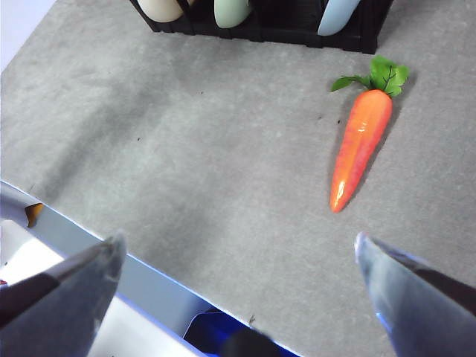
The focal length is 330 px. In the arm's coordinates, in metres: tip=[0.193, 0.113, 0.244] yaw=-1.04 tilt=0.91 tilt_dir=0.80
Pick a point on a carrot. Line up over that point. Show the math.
Carrot: pixel (361, 149)
Spot straight below the gripper: (318, 313)
Offset right in the image: about 0.063 m
Offset up in the image: about 0.158 m
Image right, in the arm's axes = (cos(yaw), sin(yaw)) = (cos(-1.04), sin(-1.04)) = (0.506, -0.862)
Image up, in the arm's axes = (-sin(yaw), cos(yaw)) = (0.862, 0.506)
Move = offset right * image right + offset up * image up = 0.063 * (0.506, -0.862) + 0.158 * (0.862, 0.506) = (0.168, 0.026) m
New position = tip + move = (0.193, 0.113) + (0.168, 0.026) = (0.361, 0.139) m
Distance to move = sqrt(0.168^2 + 0.026^2) = 0.170 m
Lined up already (within 0.02 m)? 0.170 >= 0.02, so no
